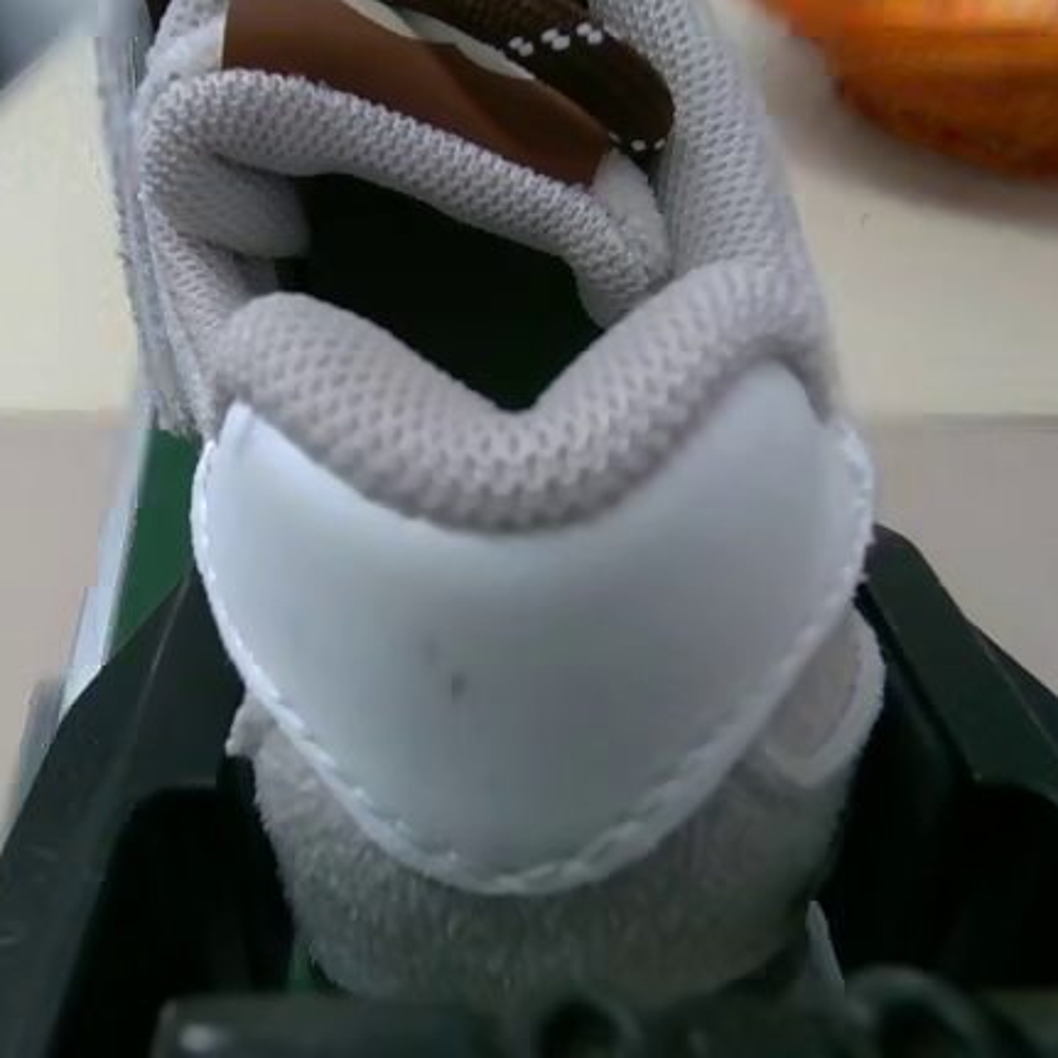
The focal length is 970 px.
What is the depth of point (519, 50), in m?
0.063
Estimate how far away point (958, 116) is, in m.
0.334
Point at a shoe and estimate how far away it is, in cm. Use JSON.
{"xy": [531, 516], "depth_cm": 5.4}
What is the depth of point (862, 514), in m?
0.063
